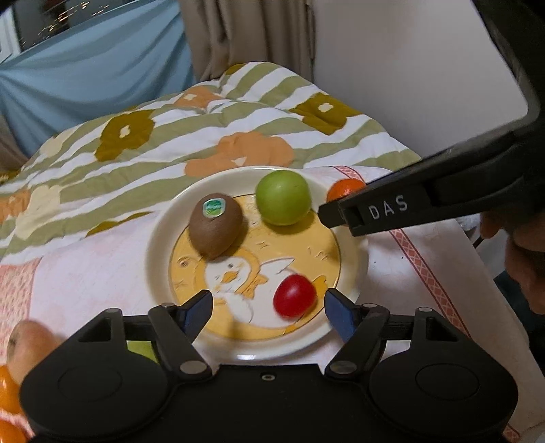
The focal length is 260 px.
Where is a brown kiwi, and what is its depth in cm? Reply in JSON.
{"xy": [215, 229], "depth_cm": 21.9}
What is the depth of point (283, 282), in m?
0.194
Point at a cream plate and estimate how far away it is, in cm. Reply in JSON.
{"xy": [160, 239], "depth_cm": 23.2}
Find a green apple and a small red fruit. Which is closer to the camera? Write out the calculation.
Green apple: pixel (283, 198), depth: about 22.6 cm
Small red fruit: pixel (294, 295), depth: about 18.8 cm
Comparison: 18.8 < 22.6
Closer to the camera: small red fruit
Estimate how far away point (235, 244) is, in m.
0.247
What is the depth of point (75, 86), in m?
0.869
